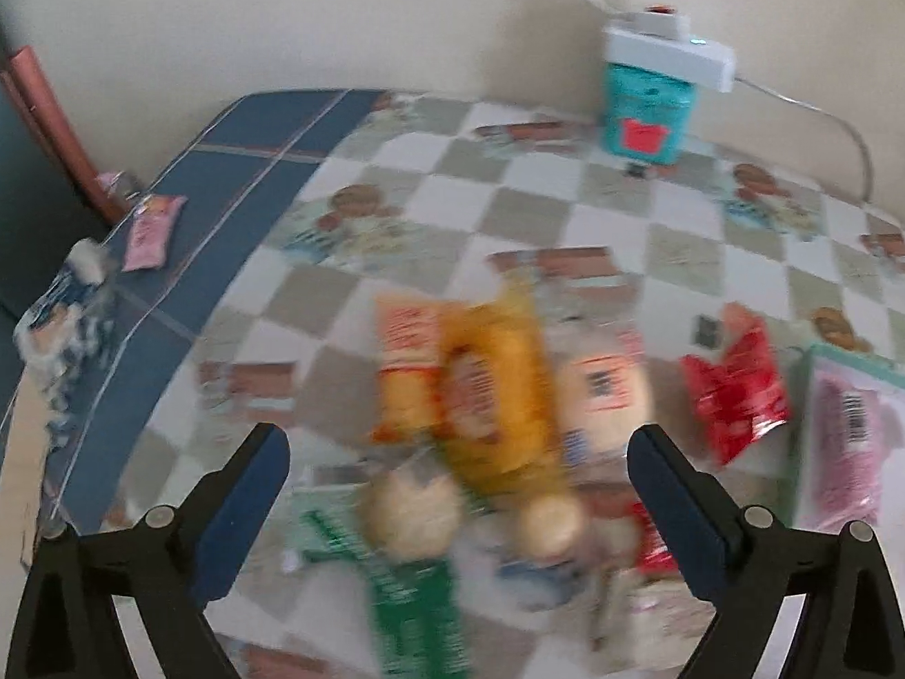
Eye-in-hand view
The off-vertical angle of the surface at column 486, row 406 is 52 degrees.
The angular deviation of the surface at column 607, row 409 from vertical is 68 degrees.
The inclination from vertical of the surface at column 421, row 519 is 52 degrees.
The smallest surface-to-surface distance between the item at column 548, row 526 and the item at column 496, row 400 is 1.1 cm.
